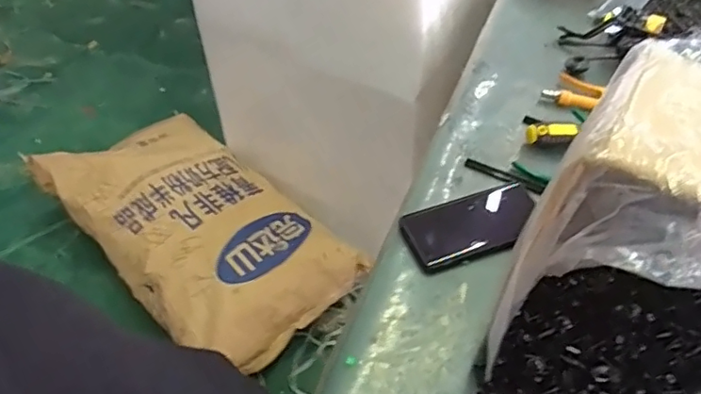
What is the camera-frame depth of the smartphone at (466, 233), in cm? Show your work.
Opposite edges: (408, 246), (534, 204)
Real span across the view ~ 15.1 cm
Span in pixels = sqrt((534 - 408)**2 + (246 - 204)**2) = 133 px
Focal length ~ 560 px
Depth = focal length * real span / span in pixels = 560 * 15.1 / 133 = 63.6 cm
